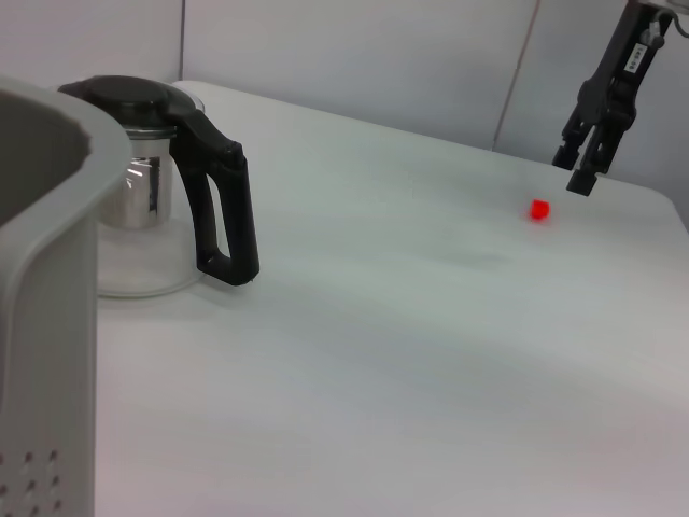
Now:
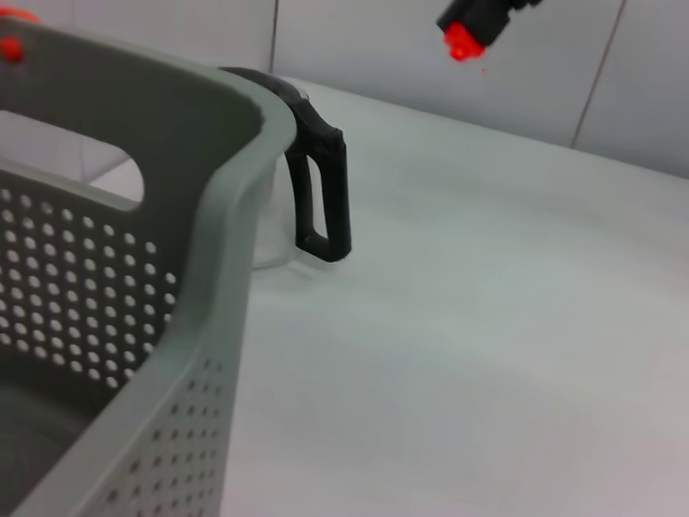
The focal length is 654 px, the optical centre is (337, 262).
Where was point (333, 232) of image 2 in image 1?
[236, 252]
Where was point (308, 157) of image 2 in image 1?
[206, 173]
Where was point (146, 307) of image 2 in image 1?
out of view
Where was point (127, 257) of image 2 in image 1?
out of view
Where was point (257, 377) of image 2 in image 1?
[150, 423]
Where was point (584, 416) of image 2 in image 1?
[505, 441]
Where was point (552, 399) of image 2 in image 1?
[473, 424]
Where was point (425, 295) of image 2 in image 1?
[341, 316]
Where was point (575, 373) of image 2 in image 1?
[496, 393]
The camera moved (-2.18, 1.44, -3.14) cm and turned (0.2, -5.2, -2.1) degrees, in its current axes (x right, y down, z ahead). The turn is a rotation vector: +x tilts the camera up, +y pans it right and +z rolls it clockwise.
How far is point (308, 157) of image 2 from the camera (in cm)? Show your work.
Same point in image 1: (206, 173)
Lens distortion: small
Corrected for the turn = (206, 173) rotated by (-0.2, 5.2, 2.1) degrees = (270, 173)
Shift in x = 270 - 308 = -38 px
Pixels from centre = 270 - 337 = -67 px
Depth = (focal length * move right - pixels from centre * move ahead) / shift = (654 * (-2.18) - (-67) * (-3.14)) / (-38) = (-1425.72 - 210.38) / (-38) = -1636.1 / (-38) = 43.1 cm
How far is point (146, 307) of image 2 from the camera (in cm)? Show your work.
Same point in image 1: out of view, so can't triangulate
Depth ~ 27.7 cm
